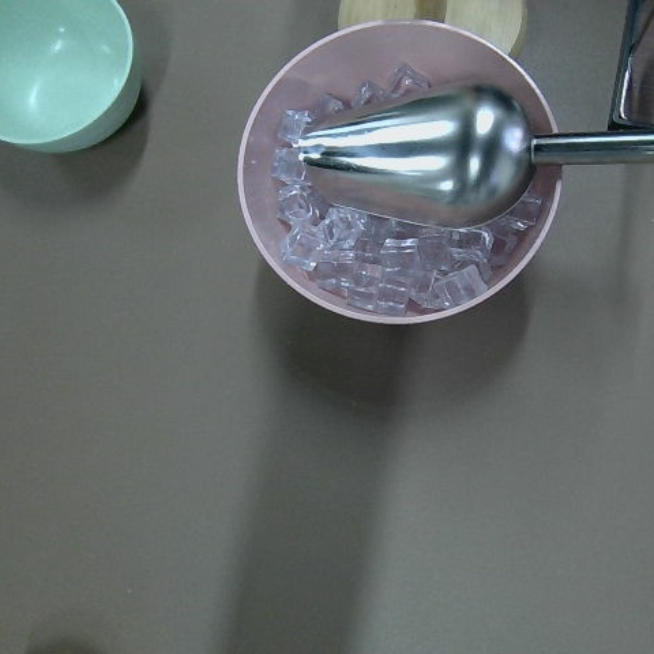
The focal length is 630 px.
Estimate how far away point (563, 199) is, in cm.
47.6
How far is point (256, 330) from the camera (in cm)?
46.3
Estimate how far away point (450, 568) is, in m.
0.428
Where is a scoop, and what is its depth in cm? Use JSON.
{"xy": [443, 157], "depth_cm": 36.8}
